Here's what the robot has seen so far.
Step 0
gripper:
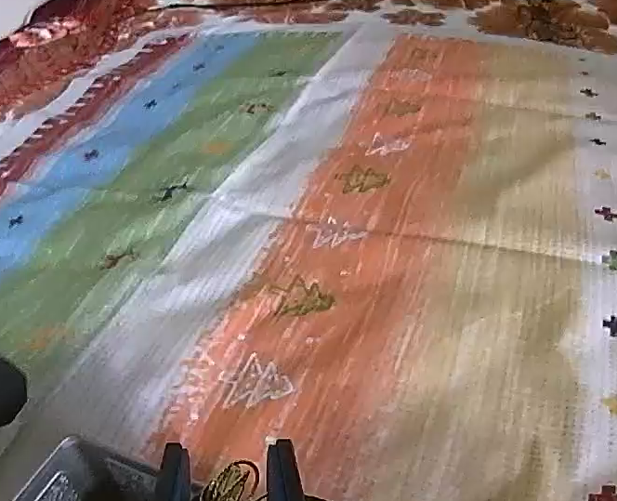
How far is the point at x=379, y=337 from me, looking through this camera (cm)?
Depth: 31.6 centimetres.
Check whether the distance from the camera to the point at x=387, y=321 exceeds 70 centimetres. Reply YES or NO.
NO
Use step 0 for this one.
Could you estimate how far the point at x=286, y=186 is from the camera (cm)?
Approximately 45.0 centimetres.
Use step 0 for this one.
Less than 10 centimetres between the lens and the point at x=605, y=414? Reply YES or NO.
NO
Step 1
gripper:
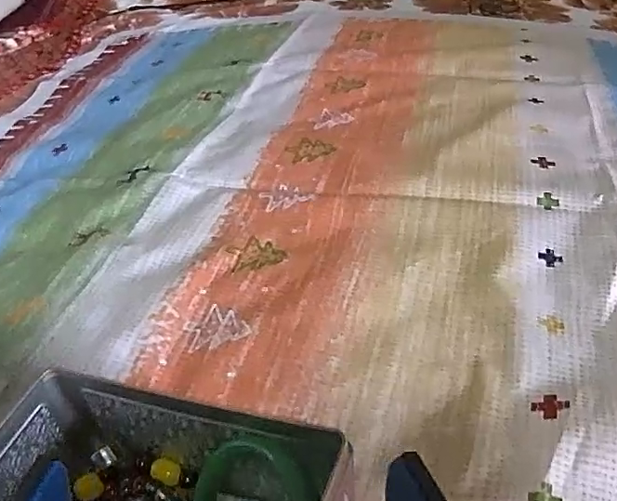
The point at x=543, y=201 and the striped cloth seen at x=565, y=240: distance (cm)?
About 4.1 centimetres apart.
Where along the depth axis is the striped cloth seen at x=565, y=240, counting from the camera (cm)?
Depth: 35.4 centimetres.
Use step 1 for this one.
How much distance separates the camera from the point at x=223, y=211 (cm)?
Looks like 42.6 centimetres.
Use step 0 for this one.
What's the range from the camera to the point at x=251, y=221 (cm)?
Somewhere near 41.5 centimetres.
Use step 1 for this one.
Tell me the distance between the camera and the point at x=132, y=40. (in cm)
82.1 centimetres.
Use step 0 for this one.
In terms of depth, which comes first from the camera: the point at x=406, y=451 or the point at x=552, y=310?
The point at x=406, y=451 is nearer.
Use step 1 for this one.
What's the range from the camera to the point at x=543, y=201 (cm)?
38.4 centimetres from the camera.
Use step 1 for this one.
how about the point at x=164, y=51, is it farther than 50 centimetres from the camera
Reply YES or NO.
YES
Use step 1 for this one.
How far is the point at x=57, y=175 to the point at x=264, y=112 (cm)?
Estimated: 21.0 centimetres.
